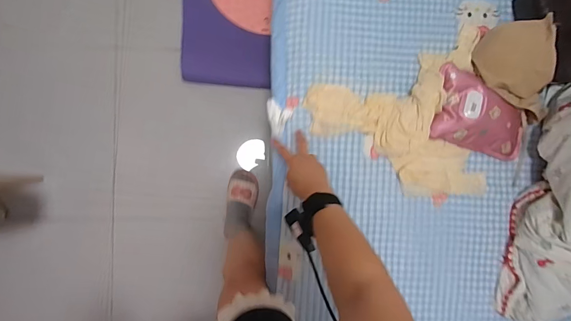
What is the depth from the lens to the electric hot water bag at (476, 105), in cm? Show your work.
Edges: (435, 114), (521, 141)
Real size across the line of sight ≈ 20.5 cm
Size in pixels = √((521 - 435)² + (141 - 114)²) = 90 px
Focal length ≈ 340 px
Distance from the camera = focal length · real size / size in pixels = 340 · 20.5 / 90 = 77.4 cm
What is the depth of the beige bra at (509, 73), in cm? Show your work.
Edges: (530, 19), (530, 120)
Real size across the line of sight ≈ 22.8 cm
Size in pixels = 120 - 19 = 101 px
Distance from the camera = focal length · real size / size in pixels = 340 · 22.8 / 101 = 76.8 cm
